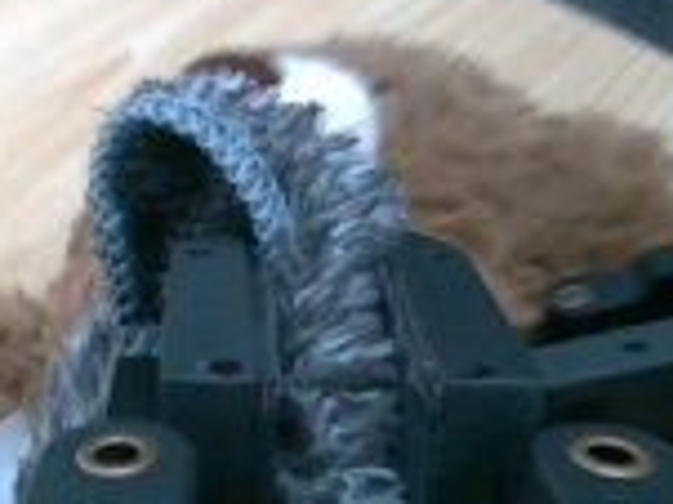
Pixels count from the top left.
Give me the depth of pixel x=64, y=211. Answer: Maybe 32.4 cm.
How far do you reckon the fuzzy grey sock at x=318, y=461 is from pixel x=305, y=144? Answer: About 4.9 cm.
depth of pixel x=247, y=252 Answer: Approximately 11.0 cm.
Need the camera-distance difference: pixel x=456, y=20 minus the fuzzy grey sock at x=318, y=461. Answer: Just about 33.1 cm.
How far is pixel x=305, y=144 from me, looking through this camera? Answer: Approximately 12.8 cm.
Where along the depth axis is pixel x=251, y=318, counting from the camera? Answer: 9.4 cm, roughly.
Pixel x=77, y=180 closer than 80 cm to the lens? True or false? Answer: True.
